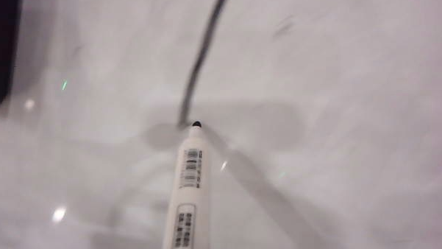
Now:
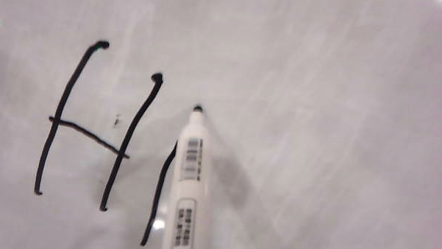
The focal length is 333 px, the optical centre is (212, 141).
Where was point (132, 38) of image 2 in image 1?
out of view
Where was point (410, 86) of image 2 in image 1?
out of view
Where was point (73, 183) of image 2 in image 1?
[224, 112]
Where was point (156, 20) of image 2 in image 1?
out of view
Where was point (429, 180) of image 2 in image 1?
out of view
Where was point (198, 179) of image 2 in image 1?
moved
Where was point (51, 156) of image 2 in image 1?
[199, 82]
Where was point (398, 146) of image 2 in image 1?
out of view
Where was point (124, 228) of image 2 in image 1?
[281, 158]
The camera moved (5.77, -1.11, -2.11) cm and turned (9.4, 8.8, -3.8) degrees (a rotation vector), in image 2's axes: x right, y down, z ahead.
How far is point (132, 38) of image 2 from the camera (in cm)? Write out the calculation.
In image 1: out of view, so can't triangulate
Depth by eye ≈ 15.8 cm
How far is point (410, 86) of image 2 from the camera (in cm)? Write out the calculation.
In image 1: out of view, so can't triangulate
Depth by eye ≈ 14.9 cm
